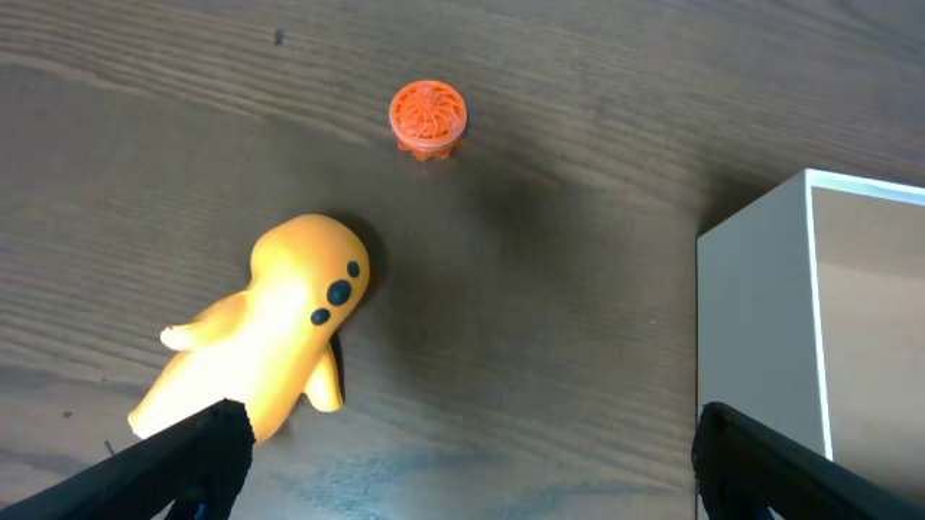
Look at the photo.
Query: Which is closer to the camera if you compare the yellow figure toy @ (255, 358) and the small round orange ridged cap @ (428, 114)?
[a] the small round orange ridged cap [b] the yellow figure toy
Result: b
